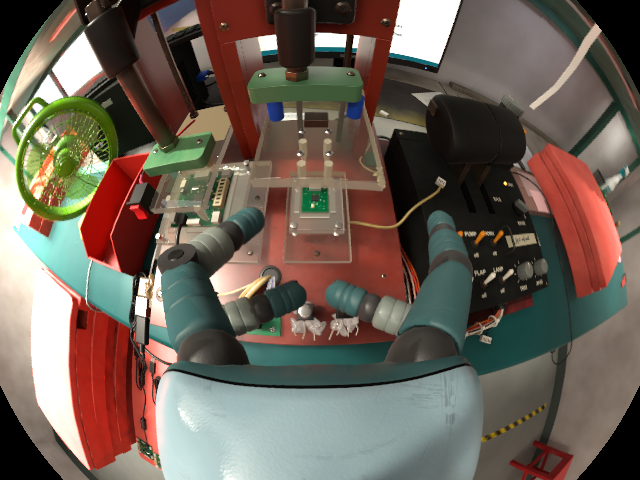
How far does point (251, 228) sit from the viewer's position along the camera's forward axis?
0.335ft

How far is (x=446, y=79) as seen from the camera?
0.420 meters

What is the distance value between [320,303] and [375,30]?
0.210 meters

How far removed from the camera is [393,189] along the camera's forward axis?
252 millimetres

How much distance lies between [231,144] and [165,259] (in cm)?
21.4

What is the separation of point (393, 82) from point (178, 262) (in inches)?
22.24

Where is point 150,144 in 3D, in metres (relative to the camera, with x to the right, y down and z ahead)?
(-0.355, -0.200, 0.311)

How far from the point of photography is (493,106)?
0.147 meters

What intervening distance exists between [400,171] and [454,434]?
0.245 m

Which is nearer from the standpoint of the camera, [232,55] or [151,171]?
[232,55]

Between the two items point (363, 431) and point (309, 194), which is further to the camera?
point (309, 194)

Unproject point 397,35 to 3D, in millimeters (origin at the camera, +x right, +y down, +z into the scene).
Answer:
(157, -415, 265)

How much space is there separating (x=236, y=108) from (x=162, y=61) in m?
0.115

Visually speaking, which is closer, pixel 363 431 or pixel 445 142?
pixel 363 431

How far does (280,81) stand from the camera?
0.098 meters

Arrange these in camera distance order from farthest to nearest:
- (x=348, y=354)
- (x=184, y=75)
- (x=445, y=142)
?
(x=184, y=75) → (x=348, y=354) → (x=445, y=142)

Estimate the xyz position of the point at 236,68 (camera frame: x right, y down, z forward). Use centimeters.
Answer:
(-6.4, -13.1, 11.5)

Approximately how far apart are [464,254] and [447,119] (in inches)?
5.63

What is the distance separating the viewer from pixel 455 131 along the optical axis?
0.139 metres

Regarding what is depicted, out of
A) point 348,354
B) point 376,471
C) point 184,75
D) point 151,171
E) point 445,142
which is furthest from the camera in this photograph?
point 184,75

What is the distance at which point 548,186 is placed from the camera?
10.02 inches

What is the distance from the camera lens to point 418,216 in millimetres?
191

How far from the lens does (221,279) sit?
0.169 metres
